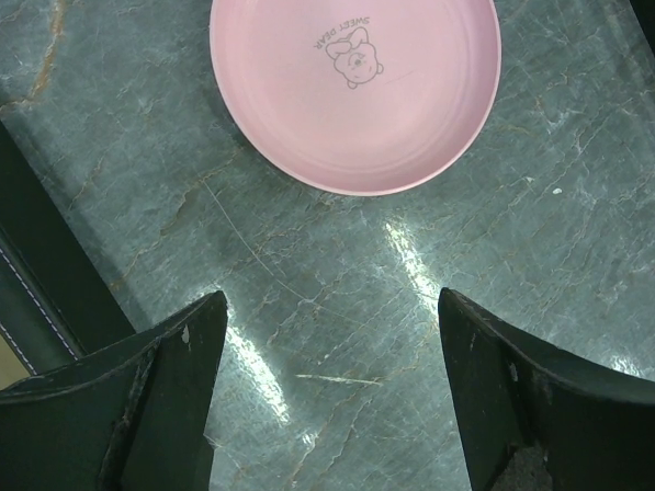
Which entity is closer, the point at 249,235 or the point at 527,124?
the point at 249,235

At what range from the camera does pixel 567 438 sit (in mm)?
64

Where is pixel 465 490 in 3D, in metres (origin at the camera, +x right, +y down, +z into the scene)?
(0.116, 0.205, 0.353)

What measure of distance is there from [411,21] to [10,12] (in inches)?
10.46

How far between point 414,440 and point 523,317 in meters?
0.134

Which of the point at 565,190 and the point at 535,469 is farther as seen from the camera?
the point at 565,190

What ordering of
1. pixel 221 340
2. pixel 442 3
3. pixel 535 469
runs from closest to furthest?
1. pixel 535 469
2. pixel 221 340
3. pixel 442 3

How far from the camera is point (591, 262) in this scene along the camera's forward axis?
35.7 cm

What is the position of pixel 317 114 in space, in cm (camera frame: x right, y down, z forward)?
(-0.7, -9.3, 30.6)

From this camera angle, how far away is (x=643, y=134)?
356mm

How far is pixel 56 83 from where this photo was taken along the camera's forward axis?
0.928 ft

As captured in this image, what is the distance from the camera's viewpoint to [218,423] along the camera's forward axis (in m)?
0.316

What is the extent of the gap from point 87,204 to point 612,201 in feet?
1.340

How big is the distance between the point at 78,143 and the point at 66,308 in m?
0.119

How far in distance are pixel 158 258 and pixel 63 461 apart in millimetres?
252

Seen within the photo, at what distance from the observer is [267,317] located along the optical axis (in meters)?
0.316

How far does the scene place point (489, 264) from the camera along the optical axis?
34.2 cm

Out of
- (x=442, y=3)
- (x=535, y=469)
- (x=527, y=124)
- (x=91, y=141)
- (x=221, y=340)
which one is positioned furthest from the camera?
(x=527, y=124)

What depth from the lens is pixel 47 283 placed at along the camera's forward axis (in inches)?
9.02

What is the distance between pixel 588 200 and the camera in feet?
1.154

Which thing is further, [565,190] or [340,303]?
[565,190]

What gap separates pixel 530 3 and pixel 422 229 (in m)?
0.197

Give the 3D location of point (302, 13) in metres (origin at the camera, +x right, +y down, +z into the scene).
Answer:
(-0.018, -0.162, 0.299)
